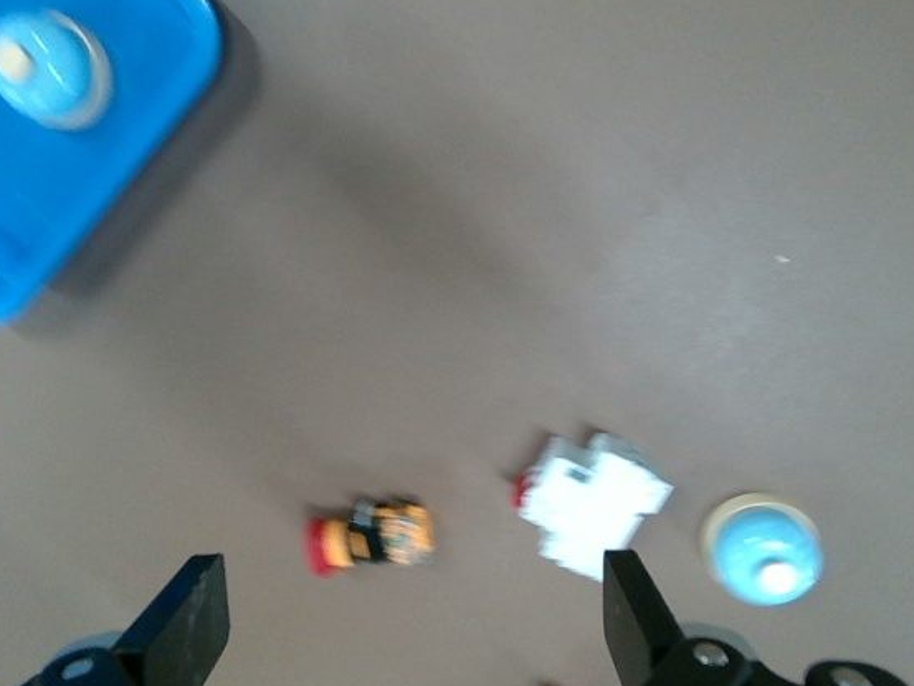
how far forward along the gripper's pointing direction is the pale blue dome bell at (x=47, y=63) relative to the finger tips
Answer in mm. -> 224
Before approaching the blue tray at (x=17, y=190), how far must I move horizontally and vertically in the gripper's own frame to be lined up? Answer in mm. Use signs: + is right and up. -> [-278, +121]
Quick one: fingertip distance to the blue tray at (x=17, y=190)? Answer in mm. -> 409
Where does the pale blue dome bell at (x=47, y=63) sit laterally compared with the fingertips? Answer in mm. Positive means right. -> -221
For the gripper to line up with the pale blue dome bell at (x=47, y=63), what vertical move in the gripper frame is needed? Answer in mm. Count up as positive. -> +188
